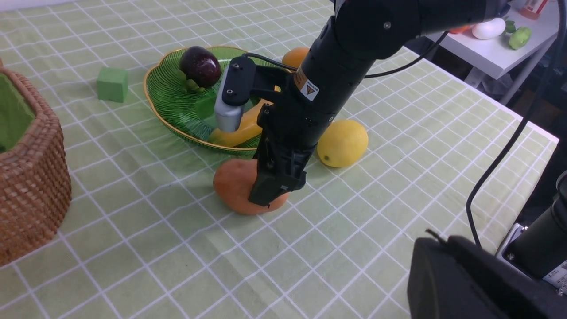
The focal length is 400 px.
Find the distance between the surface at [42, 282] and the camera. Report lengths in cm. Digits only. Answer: 38.3
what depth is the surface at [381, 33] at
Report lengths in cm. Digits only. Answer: 32.4
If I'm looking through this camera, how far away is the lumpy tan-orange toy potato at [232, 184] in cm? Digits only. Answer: 47.0
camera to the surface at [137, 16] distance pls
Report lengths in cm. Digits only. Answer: 78.7
